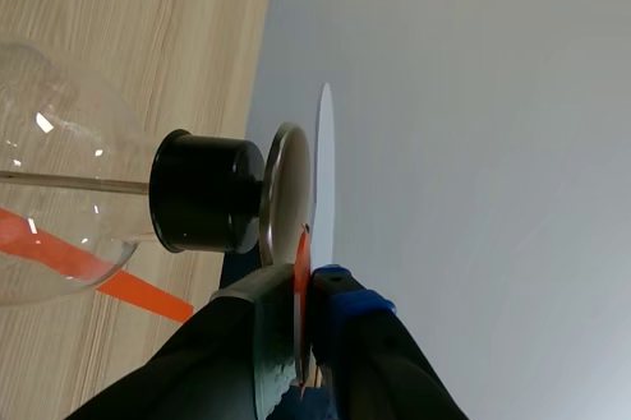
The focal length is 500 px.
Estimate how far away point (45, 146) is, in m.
0.143
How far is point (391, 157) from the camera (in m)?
0.730
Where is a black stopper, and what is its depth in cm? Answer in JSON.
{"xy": [206, 179], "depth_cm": 14.5}
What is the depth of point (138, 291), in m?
0.371
